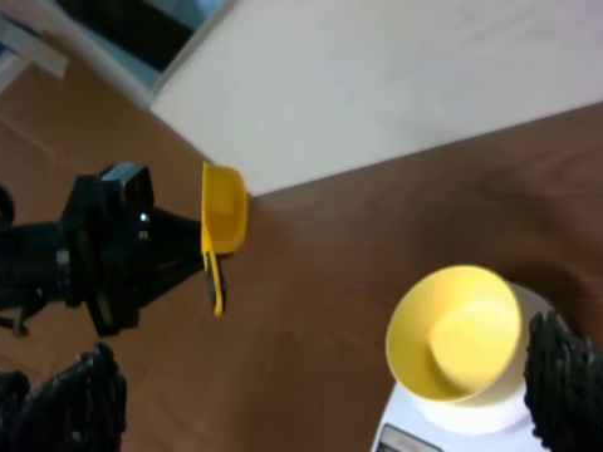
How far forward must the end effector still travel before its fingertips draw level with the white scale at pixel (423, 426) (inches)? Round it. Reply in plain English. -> Along the tool axis, the white scale sits beyond the tool tip by 7 inches.
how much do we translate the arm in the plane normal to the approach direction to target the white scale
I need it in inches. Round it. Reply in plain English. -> The sideways and vertical offset from the gripper's axis to the white scale is 4 inches right and 10 inches down.
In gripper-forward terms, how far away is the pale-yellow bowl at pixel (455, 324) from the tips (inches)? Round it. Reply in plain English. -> Along the gripper's pointing direction, the pale-yellow bowl lies ahead of the fingertips by 9 inches.
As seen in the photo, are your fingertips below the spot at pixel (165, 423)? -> No.
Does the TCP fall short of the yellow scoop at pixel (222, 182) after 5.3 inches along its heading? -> yes
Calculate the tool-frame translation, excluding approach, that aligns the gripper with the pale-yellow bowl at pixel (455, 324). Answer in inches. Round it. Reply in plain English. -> To center the pale-yellow bowl at pixel (455, 324) on the tool axis, the gripper moves 5 inches right and 7 inches down.
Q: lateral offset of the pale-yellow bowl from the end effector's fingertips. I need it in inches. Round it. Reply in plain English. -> Taken left-right from the claw, the pale-yellow bowl is located 5 inches right.
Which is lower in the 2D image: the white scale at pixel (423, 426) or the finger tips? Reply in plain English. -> In the 2D image, the white scale at pixel (423, 426) appears lower than the finger tips.
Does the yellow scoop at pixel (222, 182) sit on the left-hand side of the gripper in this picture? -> yes
